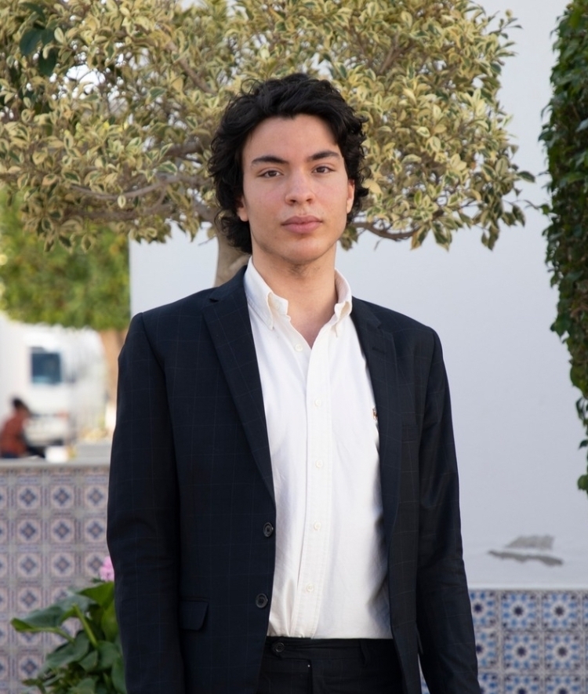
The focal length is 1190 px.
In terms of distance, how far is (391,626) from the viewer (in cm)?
223

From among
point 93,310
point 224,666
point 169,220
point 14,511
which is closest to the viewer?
point 224,666

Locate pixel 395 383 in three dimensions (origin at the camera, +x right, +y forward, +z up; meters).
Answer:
(0.21, 2.40, -0.07)

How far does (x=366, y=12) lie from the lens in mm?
3736

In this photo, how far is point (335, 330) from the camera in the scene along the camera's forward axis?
2424 mm

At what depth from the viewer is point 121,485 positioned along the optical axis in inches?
88.5

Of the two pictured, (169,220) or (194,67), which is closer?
(194,67)

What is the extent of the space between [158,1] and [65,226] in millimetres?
788

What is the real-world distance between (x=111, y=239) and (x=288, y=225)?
50.3ft

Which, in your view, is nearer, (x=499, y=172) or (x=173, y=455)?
(x=173, y=455)

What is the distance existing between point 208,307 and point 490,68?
74.0 inches

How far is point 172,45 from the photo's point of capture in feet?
12.2

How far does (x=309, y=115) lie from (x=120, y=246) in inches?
596

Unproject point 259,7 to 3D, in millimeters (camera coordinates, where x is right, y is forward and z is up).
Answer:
(-110, 3768, 1075)

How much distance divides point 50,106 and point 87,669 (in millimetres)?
1929

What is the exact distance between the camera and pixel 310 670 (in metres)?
2.18

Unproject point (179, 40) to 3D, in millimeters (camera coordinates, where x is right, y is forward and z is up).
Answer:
(-362, 3750, 966)

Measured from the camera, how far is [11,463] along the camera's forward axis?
5.68 m

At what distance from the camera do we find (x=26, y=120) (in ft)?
12.1

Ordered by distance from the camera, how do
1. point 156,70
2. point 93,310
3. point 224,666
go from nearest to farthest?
point 224,666
point 156,70
point 93,310

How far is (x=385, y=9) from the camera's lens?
380 cm

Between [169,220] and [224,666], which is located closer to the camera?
[224,666]

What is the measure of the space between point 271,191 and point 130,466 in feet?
2.01
